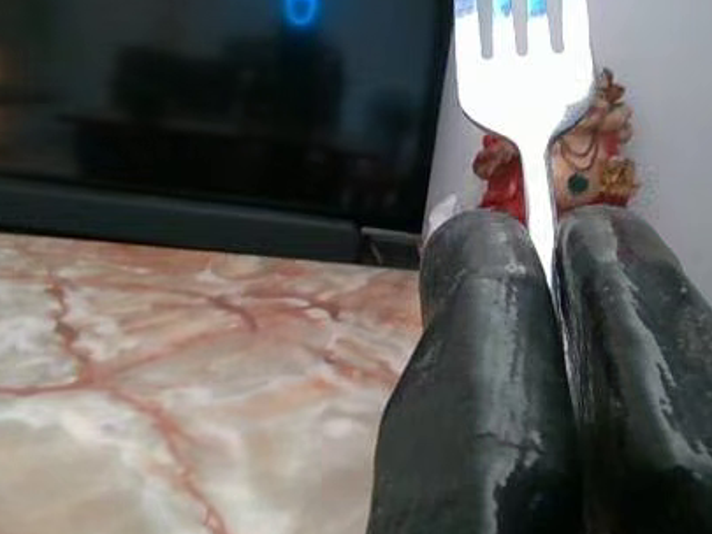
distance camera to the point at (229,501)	38.8 cm
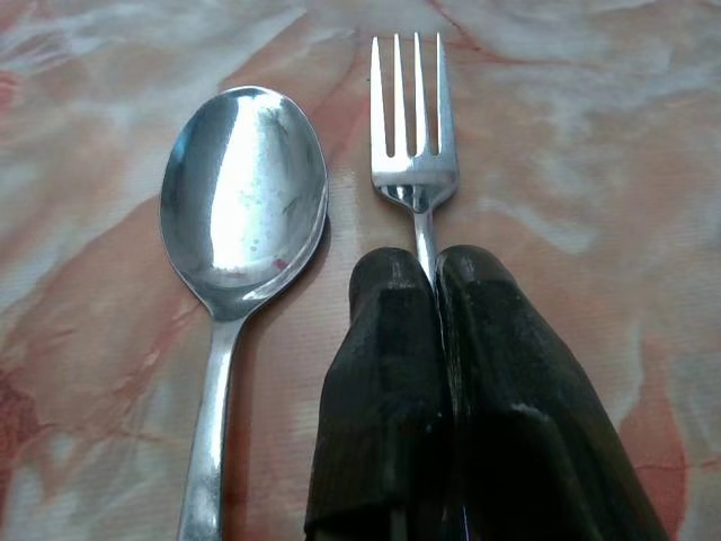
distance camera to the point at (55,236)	11.6 cm
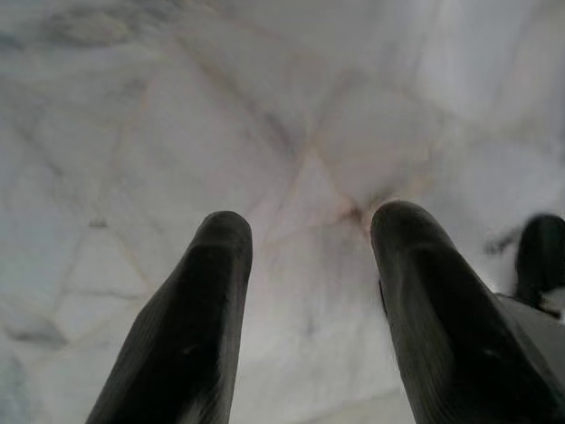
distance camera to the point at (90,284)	66.7 cm
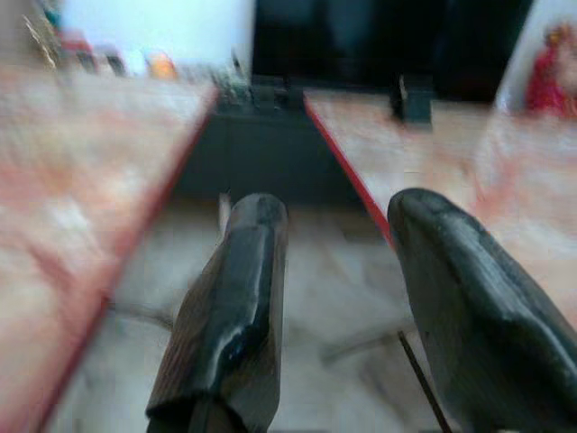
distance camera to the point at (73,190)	36.1 cm
